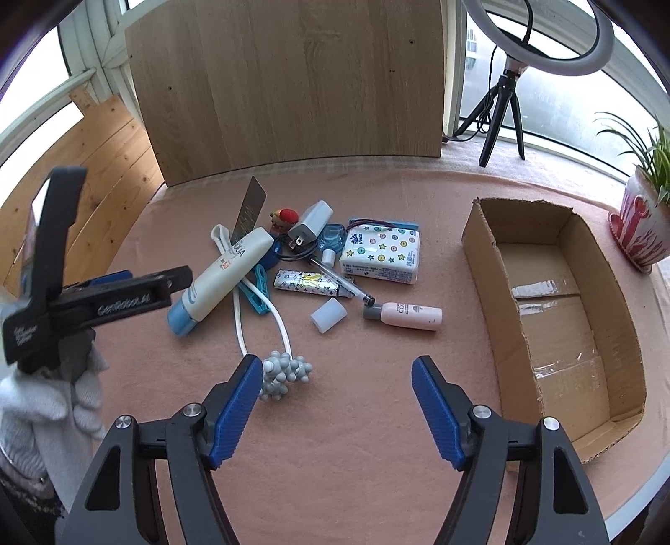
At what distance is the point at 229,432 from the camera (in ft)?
0.222

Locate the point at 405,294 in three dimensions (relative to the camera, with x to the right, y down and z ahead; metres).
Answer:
(0.068, 0.006, 0.243)

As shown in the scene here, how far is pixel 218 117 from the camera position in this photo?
350 millimetres

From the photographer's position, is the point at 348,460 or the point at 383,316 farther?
the point at 383,316

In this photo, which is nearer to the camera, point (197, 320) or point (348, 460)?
point (348, 460)

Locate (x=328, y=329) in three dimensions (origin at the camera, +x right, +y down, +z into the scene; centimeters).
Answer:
(-0.6, 3.6, 22.8)

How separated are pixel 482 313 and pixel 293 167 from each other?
356 millimetres

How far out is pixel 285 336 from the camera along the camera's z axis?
0.724 ft

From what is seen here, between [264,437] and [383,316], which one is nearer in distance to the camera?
[264,437]

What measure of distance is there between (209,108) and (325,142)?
0.728 ft

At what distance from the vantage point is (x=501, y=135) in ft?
1.332

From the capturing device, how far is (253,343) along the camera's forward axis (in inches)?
9.01

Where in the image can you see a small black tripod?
[507,80]

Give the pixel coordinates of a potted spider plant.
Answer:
(645,210)

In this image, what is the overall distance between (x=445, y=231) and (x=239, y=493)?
1.121 ft

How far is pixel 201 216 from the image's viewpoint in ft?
1.114

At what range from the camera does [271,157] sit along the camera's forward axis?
411 mm

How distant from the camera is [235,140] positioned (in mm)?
390

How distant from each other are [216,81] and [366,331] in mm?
456
